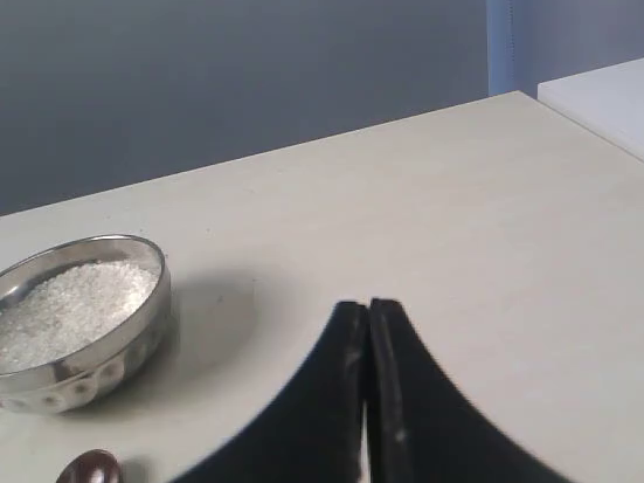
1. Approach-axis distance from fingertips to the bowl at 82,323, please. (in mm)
about 240 mm
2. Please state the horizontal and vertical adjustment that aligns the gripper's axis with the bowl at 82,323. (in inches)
7.7 in to the left / 6.0 in down
